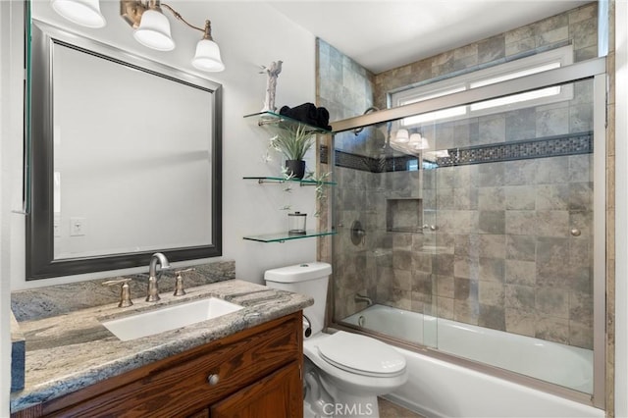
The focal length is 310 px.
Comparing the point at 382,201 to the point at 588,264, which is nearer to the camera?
the point at 588,264

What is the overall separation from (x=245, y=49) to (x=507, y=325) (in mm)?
2536

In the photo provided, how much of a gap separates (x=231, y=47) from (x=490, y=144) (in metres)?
1.89

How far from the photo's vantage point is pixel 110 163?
1249mm

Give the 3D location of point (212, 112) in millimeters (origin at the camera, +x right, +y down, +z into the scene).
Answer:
(-518, -493, 1599)

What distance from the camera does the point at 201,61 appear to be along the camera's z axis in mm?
1478

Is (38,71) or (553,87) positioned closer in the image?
(38,71)

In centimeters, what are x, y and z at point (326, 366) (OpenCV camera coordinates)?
(6, 80, 160)

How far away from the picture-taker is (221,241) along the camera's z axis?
5.37 ft

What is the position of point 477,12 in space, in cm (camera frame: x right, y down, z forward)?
(104, -125, 199)

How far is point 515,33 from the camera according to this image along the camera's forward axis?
2191 millimetres

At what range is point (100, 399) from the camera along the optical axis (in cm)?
74

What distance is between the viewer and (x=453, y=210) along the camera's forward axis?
2477 mm

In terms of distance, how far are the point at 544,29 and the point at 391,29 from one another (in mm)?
1002

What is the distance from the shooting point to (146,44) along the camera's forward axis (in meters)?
1.29

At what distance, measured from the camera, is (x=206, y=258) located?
1568mm

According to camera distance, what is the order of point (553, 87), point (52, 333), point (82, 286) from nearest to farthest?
point (52, 333) < point (82, 286) < point (553, 87)

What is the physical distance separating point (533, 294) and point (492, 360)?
0.57 m

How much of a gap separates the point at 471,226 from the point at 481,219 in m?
0.09

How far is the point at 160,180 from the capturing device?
4.63ft

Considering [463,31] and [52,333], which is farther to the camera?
[463,31]

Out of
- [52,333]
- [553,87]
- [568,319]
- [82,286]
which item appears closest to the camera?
[52,333]

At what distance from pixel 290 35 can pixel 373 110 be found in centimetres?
82
